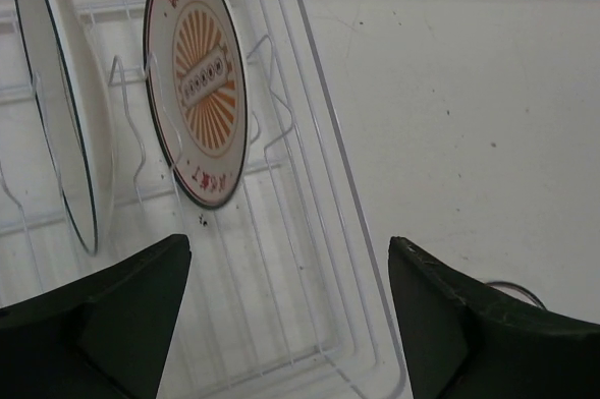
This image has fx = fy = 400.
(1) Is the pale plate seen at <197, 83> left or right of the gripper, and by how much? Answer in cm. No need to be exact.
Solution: From here, 7 centimetres left.
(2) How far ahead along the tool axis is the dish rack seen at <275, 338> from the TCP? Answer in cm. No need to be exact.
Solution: Close to 6 centimetres.
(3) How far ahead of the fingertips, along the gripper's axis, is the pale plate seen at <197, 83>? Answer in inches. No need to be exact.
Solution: Something like 7 inches.
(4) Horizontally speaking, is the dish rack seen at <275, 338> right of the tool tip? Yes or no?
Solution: No.
